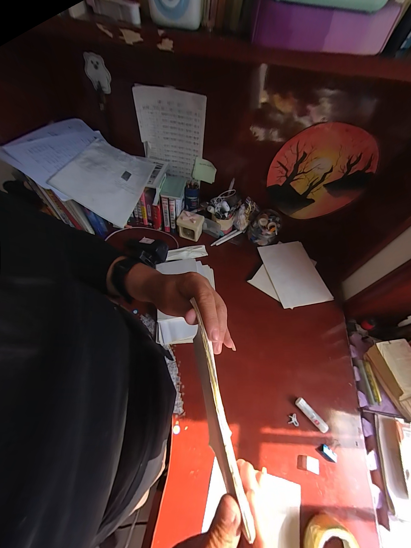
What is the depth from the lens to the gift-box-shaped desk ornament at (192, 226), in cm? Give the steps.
Opposite edges: (193, 212), (185, 239)
True span across the line of sight ≈ 10.9 cm
Apparent span = √((193 − 185)² + (239 − 212)²) = 28 px
Focal length ≈ 210 px
Distance from the camera = focal length × true span / apparent span = 210 × 10.9 / 28 = 81.8 cm
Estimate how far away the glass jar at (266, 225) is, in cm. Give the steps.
Opposite edges: (264, 210), (264, 246)
True span across the line of sight ≈ 14.2 cm
Apparent span = 246 − 210 = 36 px
Distance from the camera = focal length × true span / apparent span = 210 × 14.2 / 36 = 82.8 cm
